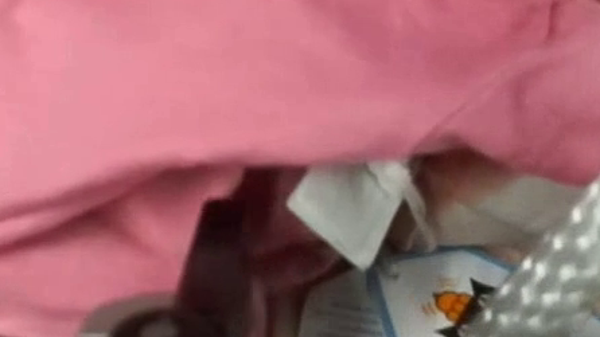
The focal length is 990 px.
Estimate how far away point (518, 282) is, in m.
0.150
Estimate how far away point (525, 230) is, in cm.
18.2
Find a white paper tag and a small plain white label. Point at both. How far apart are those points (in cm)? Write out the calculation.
White paper tag: pixel (435, 294), depth: about 19.0 cm
Small plain white label: pixel (346, 218), depth: about 16.1 cm
Offset across the image: about 2.5 cm
Depth offset = 19.0 - 16.1 = 2.9 cm
Distance = sqrt(offset across the image^2 + depth offset^2) = sqrt(2.5^2 + 2.9^2) = 3.8 cm
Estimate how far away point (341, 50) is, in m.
0.159
